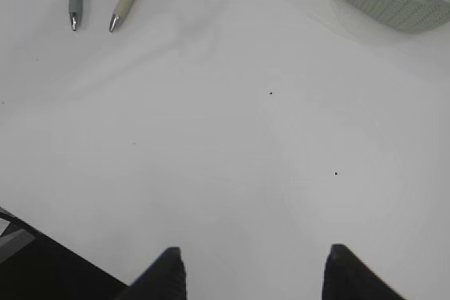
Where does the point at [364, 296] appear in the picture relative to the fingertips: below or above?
Below
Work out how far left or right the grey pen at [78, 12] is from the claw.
Left: 6.5 in
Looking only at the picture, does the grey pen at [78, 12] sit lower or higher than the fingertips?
Higher
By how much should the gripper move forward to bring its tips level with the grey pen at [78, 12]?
12.9 in
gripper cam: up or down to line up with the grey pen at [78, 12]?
Up
